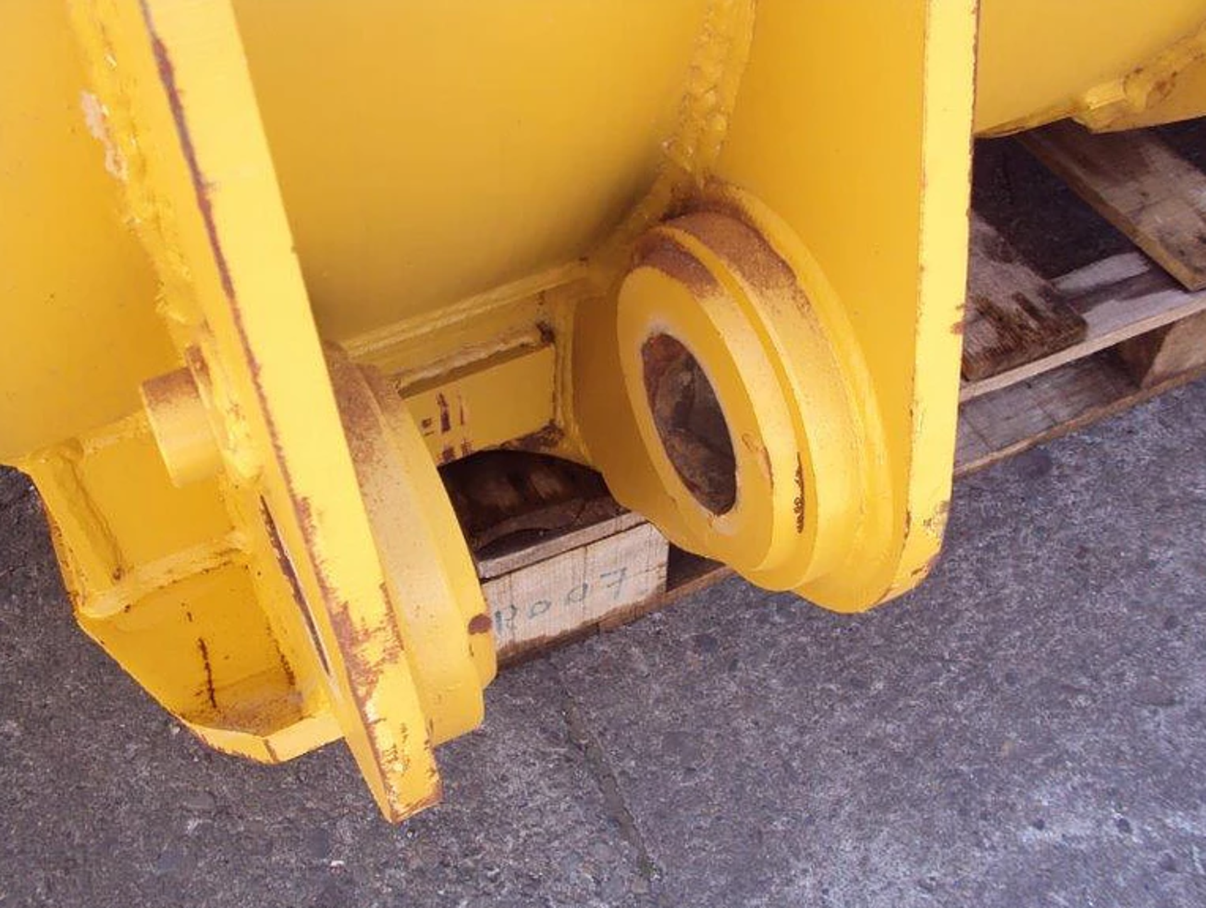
**The pallet plank at (x=1010, y=309) — depth in feet? Answer in JSON.**
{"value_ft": 4.4}

**Can u tell how long the rusty pin hole is
Report lengths in feet. Answer in JSON.**
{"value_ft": 0.4}

**Is the wooden block at (x=575, y=589) nearer the camera than the rusty pin hole, or is it the reverse? Answer in JSON.**
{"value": "rusty pin hole"}

